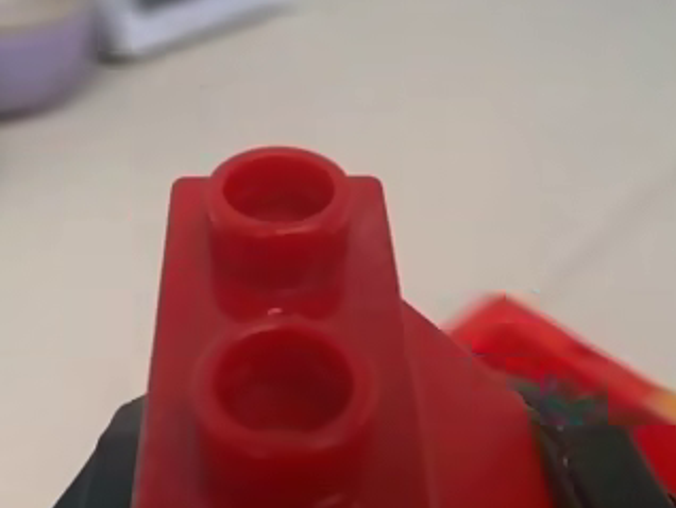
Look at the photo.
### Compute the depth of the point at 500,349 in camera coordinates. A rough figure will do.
27 cm

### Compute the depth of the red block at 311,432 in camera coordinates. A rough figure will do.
6 cm

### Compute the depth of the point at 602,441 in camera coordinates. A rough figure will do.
8 cm

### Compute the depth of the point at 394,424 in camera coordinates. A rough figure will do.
6 cm

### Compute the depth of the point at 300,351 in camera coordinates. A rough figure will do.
6 cm

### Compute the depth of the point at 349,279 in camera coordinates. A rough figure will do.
7 cm

